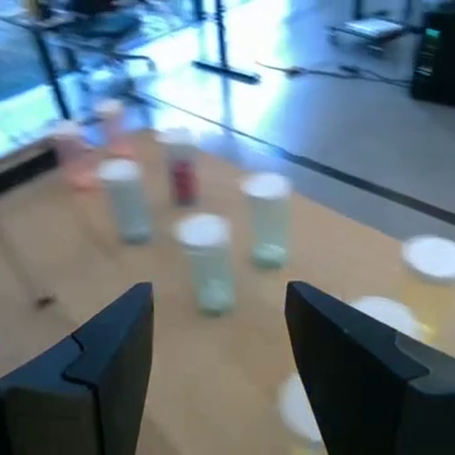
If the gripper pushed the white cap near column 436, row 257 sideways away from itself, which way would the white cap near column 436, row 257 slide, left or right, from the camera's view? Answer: right
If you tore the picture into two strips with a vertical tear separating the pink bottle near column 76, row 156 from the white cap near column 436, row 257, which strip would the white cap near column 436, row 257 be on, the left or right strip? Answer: right
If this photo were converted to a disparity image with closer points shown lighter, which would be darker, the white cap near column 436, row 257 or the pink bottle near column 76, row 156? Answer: the pink bottle
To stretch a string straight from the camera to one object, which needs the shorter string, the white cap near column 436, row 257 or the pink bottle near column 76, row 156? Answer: the white cap
